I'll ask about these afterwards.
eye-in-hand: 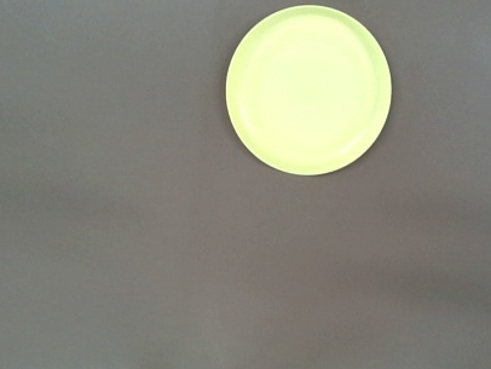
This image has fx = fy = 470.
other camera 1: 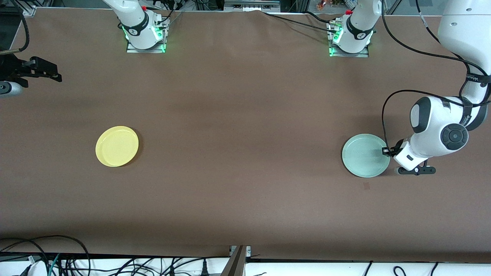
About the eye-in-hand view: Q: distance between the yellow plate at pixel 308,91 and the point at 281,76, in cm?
4 cm
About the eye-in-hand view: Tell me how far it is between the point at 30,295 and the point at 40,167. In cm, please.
19 cm
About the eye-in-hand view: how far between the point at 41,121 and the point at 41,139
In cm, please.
2 cm
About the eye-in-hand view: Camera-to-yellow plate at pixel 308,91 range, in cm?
54 cm
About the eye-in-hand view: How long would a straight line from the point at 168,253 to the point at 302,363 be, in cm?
24 cm
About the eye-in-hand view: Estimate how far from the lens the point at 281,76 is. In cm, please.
54 cm
